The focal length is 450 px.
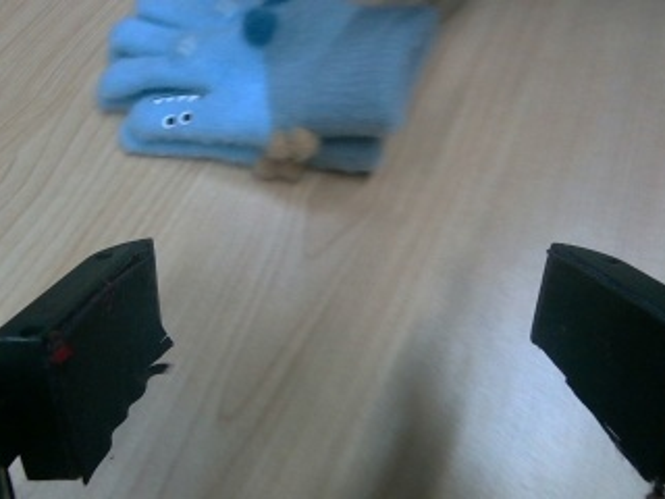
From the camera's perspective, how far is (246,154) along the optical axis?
167 millimetres

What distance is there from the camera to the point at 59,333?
0.062 metres

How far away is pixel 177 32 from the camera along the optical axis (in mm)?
178

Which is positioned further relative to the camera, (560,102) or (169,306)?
(560,102)

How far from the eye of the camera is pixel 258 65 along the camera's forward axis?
16.6 centimetres

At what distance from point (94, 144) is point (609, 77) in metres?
0.214

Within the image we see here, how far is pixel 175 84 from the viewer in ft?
0.544

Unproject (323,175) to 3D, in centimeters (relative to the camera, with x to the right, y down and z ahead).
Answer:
(-0.4, -2.8, 17.1)

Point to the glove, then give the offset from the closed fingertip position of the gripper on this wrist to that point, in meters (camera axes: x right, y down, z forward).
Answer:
(269,71), offset (-0.026, -0.073, 0.052)

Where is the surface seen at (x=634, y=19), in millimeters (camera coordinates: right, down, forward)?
(134, -102, 208)

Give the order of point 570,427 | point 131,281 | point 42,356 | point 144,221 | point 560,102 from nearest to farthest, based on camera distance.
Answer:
point 42,356 < point 131,281 < point 570,427 < point 144,221 < point 560,102

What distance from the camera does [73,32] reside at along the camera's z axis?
0.694ft

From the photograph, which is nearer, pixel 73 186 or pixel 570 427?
pixel 570 427

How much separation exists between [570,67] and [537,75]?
0.051 feet

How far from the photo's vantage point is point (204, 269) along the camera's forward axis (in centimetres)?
15.4

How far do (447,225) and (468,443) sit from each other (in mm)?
71

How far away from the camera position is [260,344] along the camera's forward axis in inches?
5.59

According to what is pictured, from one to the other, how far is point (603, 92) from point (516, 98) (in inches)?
1.39
